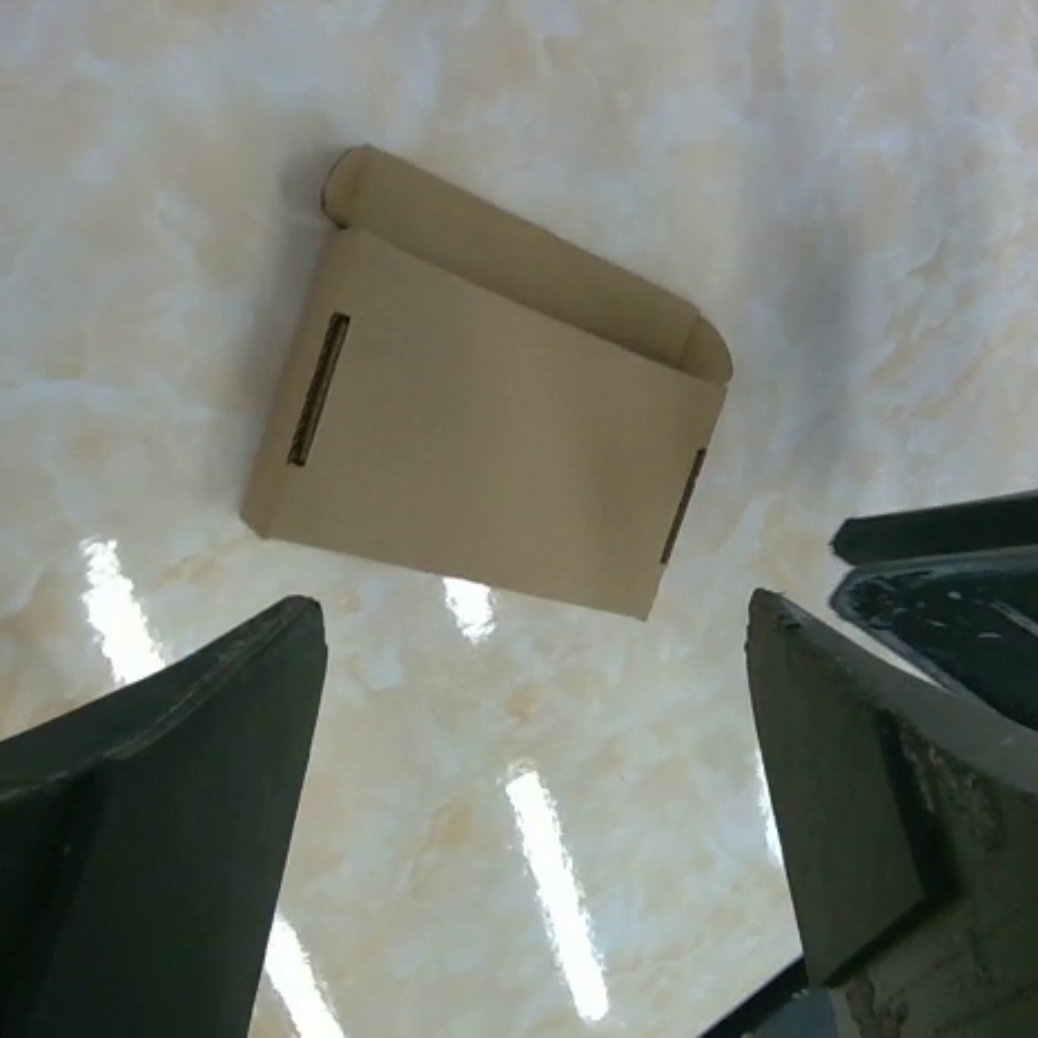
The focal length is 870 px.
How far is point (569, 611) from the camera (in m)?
0.306
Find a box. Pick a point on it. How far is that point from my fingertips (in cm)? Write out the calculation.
Where the fingertips would meet: at (531, 617), depth ≈ 14.9 cm
Box: at (497, 404), depth ≈ 24.3 cm
Ahead = object depth − fingertip depth = 24.3 − 14.9 = 9.4 cm
Right of the fingertips ≈ -0.9 cm
Down from the fingertips ≈ -4.7 cm
Distance = √(ahead² + right² + down²) = √(9.4² + (-0.9)² + (-4.7)²) = 10.5 cm
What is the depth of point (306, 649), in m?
0.136
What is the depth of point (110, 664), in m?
0.235
